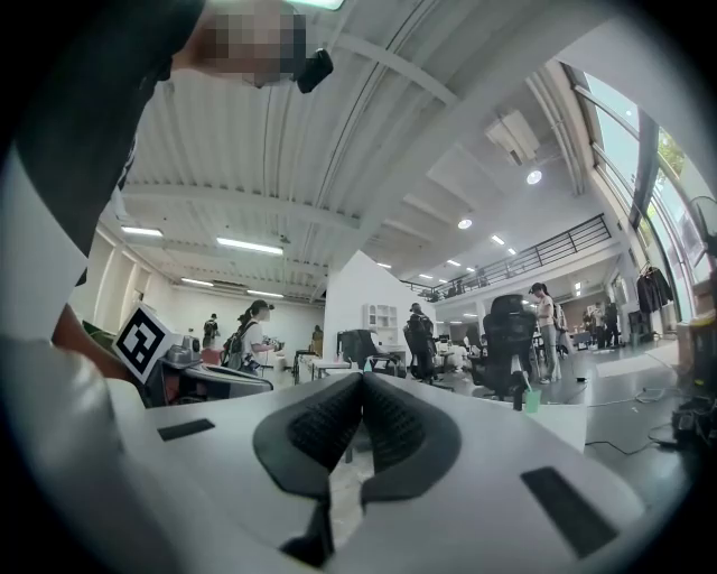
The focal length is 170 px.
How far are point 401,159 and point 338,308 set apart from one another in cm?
305.8

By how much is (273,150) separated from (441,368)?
3425 millimetres

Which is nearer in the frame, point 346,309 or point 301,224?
point 301,224

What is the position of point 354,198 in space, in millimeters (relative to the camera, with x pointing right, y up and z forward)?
(-82, 1241, 2127)

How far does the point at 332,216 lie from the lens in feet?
7.647

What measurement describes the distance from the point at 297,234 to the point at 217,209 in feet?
4.659

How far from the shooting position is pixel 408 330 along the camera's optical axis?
99.16 inches

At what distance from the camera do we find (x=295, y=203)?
214.3 centimetres

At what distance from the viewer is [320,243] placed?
316.4 cm

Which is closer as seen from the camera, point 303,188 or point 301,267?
point 303,188

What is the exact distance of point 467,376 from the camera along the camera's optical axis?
3123 millimetres

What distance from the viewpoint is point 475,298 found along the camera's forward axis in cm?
582.5

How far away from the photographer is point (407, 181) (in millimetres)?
1608

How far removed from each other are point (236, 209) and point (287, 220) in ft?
2.734

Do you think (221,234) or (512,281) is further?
(512,281)

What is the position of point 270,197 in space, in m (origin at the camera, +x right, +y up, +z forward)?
(-1.242, 1.283, 2.010)

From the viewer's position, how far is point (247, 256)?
3.494m

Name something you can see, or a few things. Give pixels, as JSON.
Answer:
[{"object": "dark bottle", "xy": [515, 391]}]
